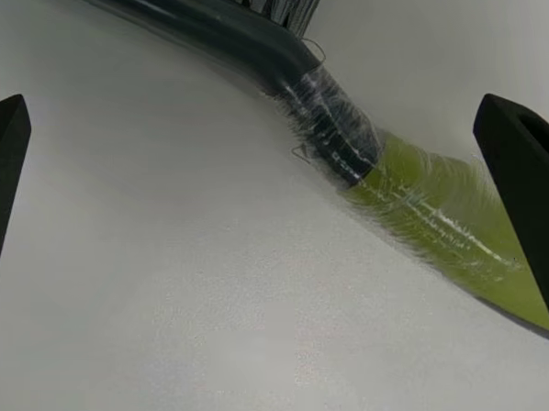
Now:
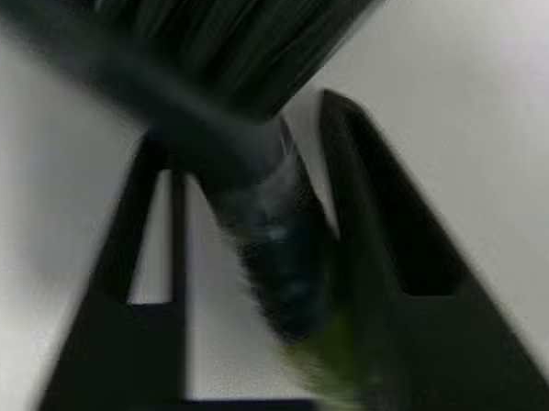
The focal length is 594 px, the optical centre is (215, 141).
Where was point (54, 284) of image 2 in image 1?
[154, 212]
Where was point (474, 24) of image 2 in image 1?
out of view
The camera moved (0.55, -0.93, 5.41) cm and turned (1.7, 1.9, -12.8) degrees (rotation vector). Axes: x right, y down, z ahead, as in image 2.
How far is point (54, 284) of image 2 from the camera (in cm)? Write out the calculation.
In image 1: (154, 212)
Lens distortion: small
Corrected for the turn = (154, 212) rotated by (-1.7, -1.9, 12.8) degrees = (118, 213)
Parallax in y = 213 - 284 = -71 px
Pixels from centre = 213 - 141 = 72 px
Depth = (focal length · move down - pixels from centre · move ahead) / parallax = (594 · (-0.93) - 72 · 5.41) / (-71) = (-552.42 - 389.52) / (-71) = -941.94 / (-71) = 13.3 cm
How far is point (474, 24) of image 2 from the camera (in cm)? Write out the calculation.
In image 1: out of view, so can't triangulate
Estimated depth ≈ 13.1 cm
